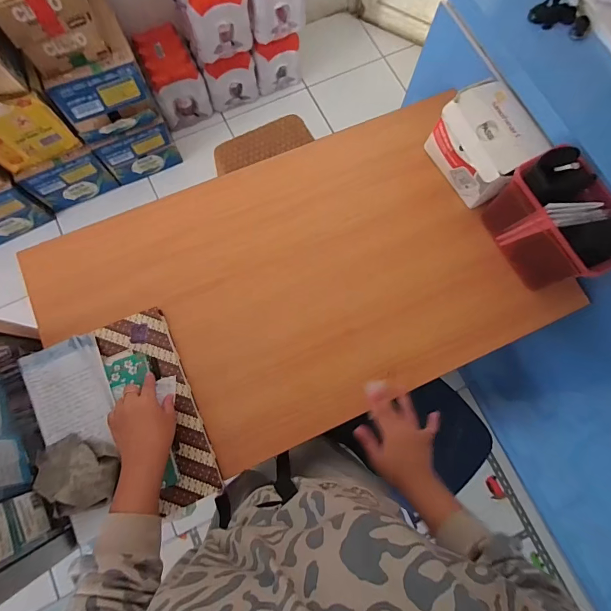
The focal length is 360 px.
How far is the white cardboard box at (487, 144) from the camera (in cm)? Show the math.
Edges: (439, 171), (524, 107)
Actual span ~ 18.7 cm
Span in the image = sqrt((524 - 439)**2 + (171 - 107)**2) = 106 px
Distance = focal length * actual span / span in the image = 360 * 18.7 / 106 = 63.5 cm
